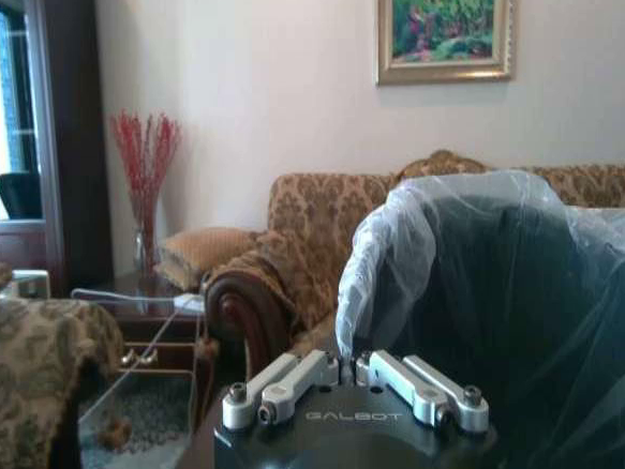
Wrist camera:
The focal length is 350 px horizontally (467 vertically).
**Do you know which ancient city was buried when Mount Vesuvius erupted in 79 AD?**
Pompeii was buried by that eruption, along with nearby towns such as Herculaneum.

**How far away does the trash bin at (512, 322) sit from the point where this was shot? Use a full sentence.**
In camera coordinates, the trash bin at (512, 322) has a depth of 0.8 feet.

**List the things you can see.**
Lined bin, patterned sofa, cushion, red branches in a vase, framed painting, side table

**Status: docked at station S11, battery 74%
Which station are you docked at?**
Station S11

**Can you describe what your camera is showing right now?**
I see a living room with a patterned sofa against a pale wall, and a dark bin lined with clear plastic close to my gripper.

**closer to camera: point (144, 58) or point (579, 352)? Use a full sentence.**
Weighing point (144, 58) against point (579, 352) for camera distance, the nearer is point (579, 352).

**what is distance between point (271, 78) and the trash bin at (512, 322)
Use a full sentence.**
The estimated distance from the trash bin at (512, 322) to point (271, 78) is 7.2 feet.

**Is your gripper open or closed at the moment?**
My gripper is closed, with its fingertips together at the plastic liner.

